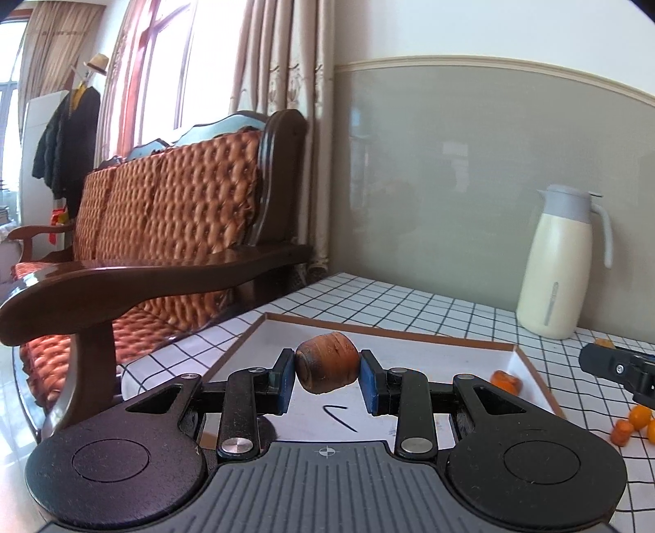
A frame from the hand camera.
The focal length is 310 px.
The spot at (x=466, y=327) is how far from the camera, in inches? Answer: 19.0in
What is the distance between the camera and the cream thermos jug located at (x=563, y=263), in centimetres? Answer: 40.4cm
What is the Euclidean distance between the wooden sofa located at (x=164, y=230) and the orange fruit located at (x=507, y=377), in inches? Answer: 35.1in
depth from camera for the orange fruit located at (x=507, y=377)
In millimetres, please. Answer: 295mm
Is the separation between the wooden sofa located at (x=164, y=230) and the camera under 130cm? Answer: Yes
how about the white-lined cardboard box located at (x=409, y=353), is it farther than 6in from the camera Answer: Yes
